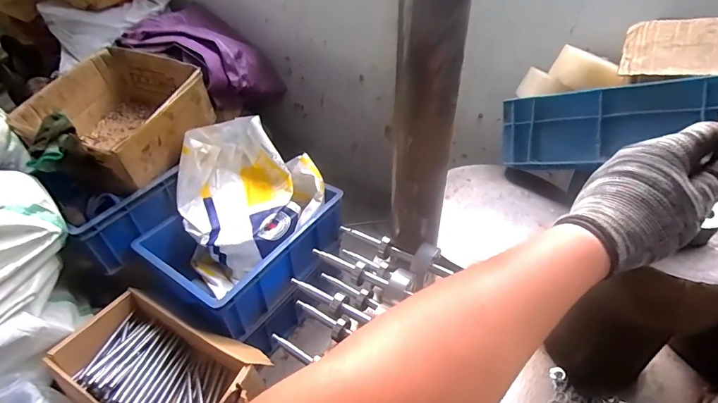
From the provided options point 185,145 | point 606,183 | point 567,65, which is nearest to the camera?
point 606,183

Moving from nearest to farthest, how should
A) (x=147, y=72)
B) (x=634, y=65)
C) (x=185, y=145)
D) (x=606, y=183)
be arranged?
(x=606, y=183) < (x=634, y=65) < (x=185, y=145) < (x=147, y=72)

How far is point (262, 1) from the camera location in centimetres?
121.4

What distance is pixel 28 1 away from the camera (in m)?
1.259

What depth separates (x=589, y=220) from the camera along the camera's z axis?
0.314 meters

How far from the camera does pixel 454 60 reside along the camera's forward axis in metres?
0.389

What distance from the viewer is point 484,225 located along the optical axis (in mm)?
665

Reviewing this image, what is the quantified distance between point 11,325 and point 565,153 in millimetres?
985

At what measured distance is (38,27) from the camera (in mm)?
1232

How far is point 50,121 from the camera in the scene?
30.46 inches

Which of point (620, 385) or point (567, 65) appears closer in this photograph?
point (620, 385)

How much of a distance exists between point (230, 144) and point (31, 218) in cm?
41.5

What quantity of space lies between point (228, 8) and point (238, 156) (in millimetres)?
648

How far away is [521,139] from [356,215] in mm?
902

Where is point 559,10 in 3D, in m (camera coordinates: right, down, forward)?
(0.399, -0.381, 0.826)

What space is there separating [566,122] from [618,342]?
355mm

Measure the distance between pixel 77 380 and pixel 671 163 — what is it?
97.2 centimetres

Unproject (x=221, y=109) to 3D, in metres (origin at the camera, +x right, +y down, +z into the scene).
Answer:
(-0.382, -0.256, 1.156)

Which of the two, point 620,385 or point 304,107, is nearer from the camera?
point 620,385

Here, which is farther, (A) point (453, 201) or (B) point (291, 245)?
(B) point (291, 245)

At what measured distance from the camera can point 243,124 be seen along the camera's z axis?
100.1 centimetres

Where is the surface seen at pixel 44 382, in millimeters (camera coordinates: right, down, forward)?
(-595, 343, 785)

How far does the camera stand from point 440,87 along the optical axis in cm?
40.0
